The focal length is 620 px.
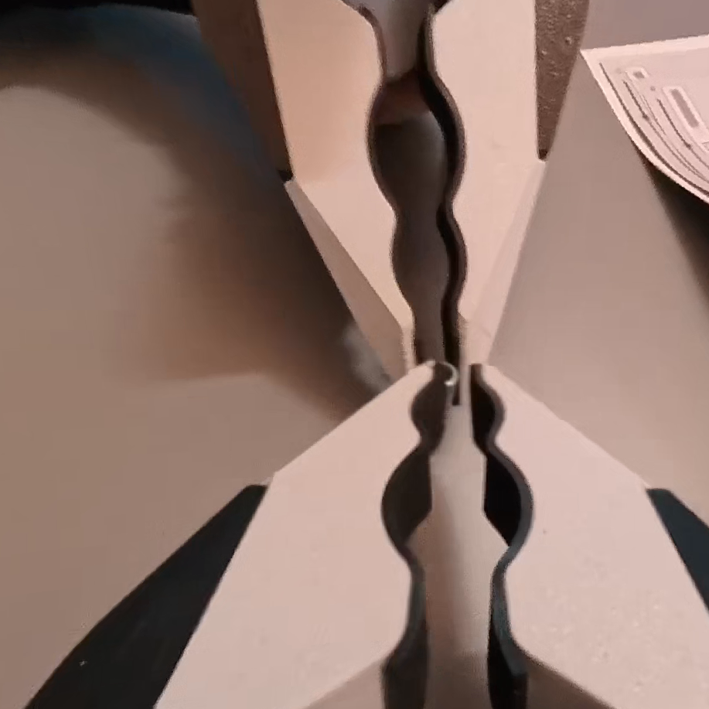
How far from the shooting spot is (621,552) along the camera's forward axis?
0.08 m

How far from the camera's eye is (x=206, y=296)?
21.7cm

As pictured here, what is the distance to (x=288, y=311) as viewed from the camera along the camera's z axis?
0.21 metres

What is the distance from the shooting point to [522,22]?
152 mm

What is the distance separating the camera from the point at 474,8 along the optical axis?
0.15m

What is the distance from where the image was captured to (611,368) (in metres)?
0.20

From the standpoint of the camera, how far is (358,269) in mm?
157

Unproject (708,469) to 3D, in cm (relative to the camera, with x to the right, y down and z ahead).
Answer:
(11.0, 3.6, 17.5)

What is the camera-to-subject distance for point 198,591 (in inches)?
3.10

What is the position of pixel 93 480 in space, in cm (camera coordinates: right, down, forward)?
(-7.1, 3.7, 18.6)

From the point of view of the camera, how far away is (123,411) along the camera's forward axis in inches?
7.73

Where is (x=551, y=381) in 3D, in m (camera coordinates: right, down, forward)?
(0.064, 0.010, 0.195)

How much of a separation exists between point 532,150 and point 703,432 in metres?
0.10
